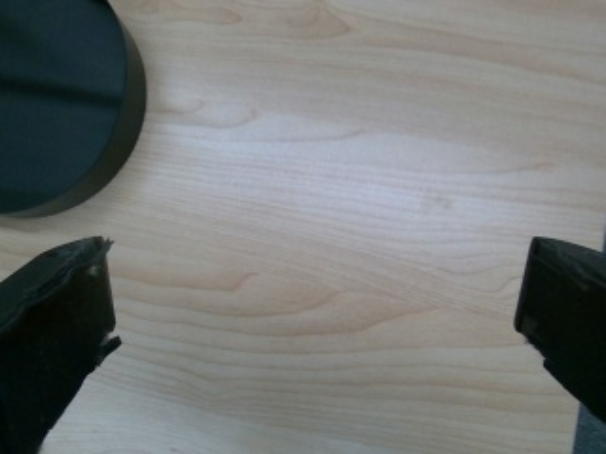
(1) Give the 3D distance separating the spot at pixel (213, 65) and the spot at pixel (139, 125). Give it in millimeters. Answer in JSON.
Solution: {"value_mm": 59}
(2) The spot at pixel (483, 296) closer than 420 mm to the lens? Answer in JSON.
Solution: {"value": true}
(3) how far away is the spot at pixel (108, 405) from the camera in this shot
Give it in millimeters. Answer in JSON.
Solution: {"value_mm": 238}
